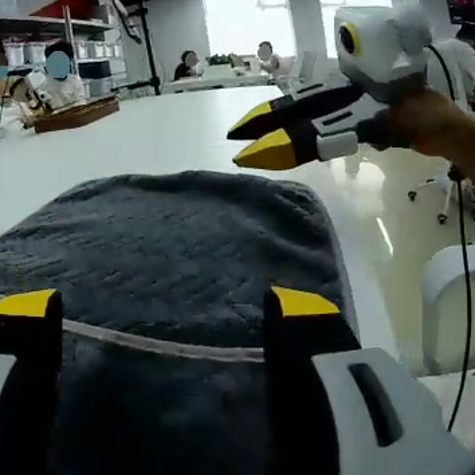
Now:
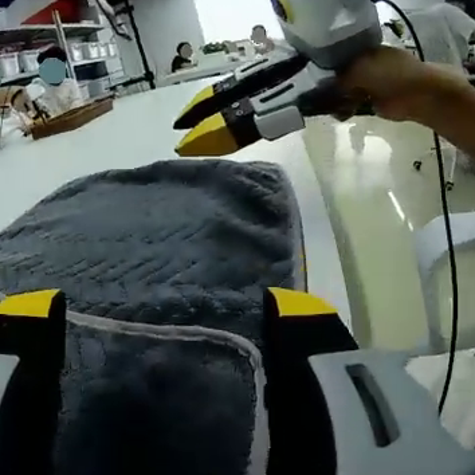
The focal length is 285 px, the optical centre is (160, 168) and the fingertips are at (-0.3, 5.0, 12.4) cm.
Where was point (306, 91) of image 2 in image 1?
[364, 120]
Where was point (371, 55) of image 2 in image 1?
[419, 95]
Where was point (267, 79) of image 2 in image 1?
[325, 104]
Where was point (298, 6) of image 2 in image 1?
[366, 42]
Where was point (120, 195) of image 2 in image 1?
[147, 202]
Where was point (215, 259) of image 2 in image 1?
[264, 279]
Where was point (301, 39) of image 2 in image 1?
[361, 72]
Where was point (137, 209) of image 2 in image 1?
[170, 220]
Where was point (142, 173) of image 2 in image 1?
[170, 182]
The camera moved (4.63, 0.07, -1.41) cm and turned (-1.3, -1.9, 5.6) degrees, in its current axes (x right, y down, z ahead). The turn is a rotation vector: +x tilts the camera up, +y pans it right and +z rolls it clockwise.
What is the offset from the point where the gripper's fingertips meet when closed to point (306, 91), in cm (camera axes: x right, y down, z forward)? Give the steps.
Same point in image 1: (364, 120)
Lens distortion: too large to triangulate
Estimated depth ≈ 16.9 cm
Right of the camera ≈ 9.9 cm
Down from the camera ≈ -5.2 cm
Offset = (right, down, depth) − fingertips = (9.9, -5.2, 16.9) − (-0.3, 5.0, 12.4) = (10.2, -10.2, 4.5) cm
Between the fingers? no
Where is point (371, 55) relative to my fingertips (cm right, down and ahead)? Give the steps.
Same point in image 1: (419, 95)
Lens distortion: too large to triangulate
Estimated depth ≈ 14.5 cm
Right of the camera ≈ 14.6 cm
Down from the camera ≈ -7.8 cm
Offset = (right, down, depth) − fingertips = (14.6, -7.8, 14.5) − (-0.3, 5.0, 12.4) = (14.9, -12.8, 2.1) cm
Between the fingers? no
